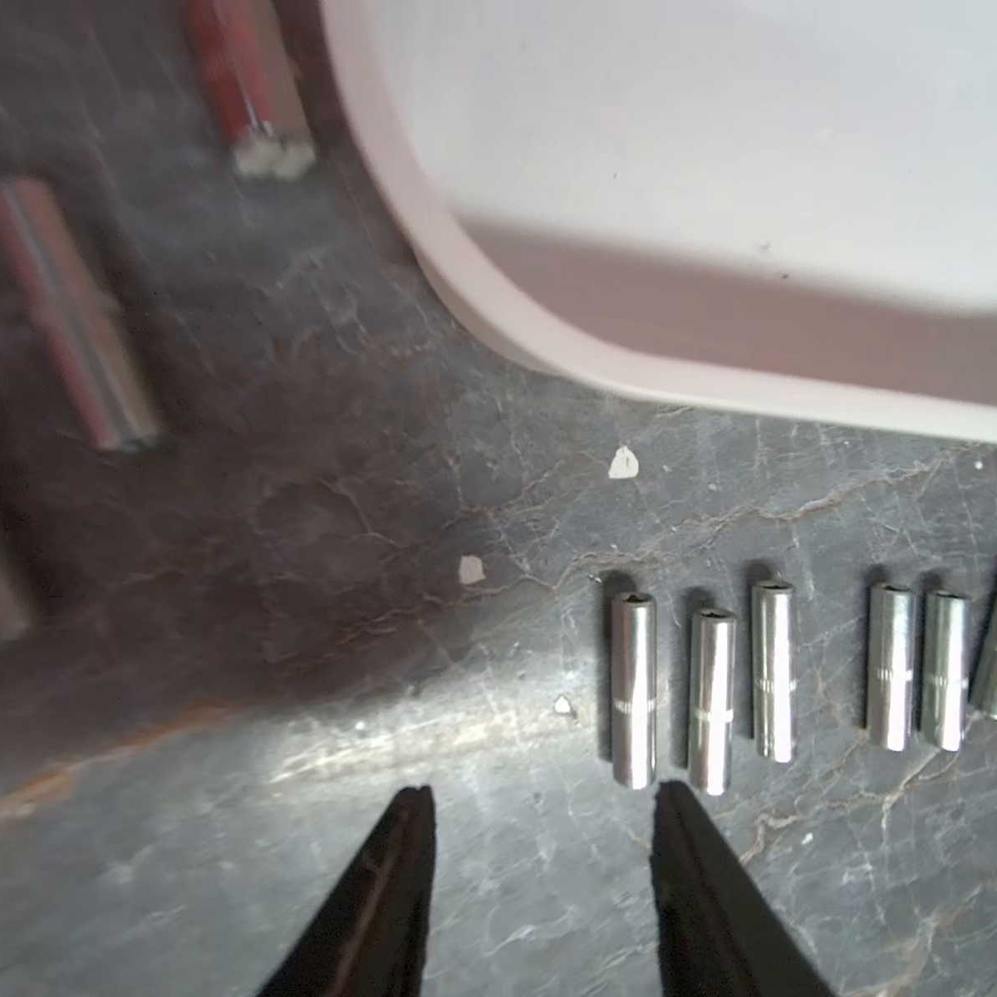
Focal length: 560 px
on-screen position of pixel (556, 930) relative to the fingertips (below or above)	Below
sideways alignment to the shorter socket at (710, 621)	Right 1.9 inches
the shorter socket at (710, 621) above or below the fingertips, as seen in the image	Above
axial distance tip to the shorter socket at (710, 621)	2.5 inches
